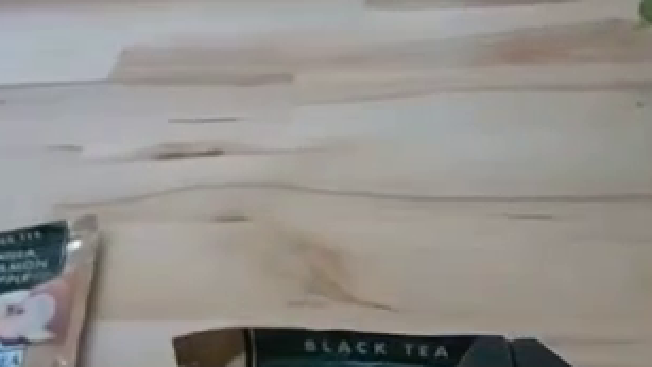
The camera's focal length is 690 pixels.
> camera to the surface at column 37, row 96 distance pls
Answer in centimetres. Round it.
35 cm.
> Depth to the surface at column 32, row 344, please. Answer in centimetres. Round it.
24 cm.
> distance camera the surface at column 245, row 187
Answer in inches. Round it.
11 in.
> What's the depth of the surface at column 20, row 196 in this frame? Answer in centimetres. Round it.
30 cm.
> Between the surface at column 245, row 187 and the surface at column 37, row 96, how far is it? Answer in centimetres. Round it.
13 cm.
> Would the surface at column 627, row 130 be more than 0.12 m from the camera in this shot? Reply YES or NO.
YES.
